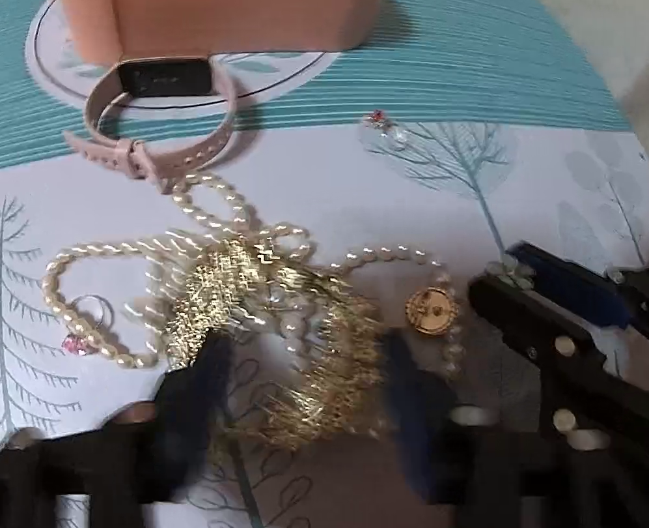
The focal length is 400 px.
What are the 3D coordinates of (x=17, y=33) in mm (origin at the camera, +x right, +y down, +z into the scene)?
(-186, -138, 160)

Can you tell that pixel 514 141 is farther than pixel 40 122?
Yes

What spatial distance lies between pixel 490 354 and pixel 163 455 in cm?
12.9

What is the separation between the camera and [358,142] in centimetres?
17.4

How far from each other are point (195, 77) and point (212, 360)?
0.395ft

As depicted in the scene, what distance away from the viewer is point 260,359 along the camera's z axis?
132 mm

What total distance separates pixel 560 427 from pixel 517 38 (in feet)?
0.929

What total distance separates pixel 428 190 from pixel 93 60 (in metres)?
0.177

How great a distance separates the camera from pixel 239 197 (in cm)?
15.2

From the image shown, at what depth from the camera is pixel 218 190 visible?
5.94 inches

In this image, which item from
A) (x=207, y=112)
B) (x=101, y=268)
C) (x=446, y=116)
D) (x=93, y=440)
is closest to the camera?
(x=93, y=440)

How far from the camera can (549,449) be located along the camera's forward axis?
0.067 metres

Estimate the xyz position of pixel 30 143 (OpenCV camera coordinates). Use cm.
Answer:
(-13.3, -5.3, 14.0)

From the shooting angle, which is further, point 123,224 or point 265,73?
point 265,73

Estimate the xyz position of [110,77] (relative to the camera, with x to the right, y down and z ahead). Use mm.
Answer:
(-91, -79, 140)

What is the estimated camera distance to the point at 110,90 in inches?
5.73

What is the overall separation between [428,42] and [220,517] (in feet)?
0.868

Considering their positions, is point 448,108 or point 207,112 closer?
point 207,112

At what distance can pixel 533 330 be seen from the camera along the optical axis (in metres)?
0.123

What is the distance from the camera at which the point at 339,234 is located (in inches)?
6.13

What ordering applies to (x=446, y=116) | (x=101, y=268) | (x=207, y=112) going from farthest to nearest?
(x=446, y=116) > (x=207, y=112) > (x=101, y=268)

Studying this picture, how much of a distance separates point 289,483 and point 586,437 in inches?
3.65

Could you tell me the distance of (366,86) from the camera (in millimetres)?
189
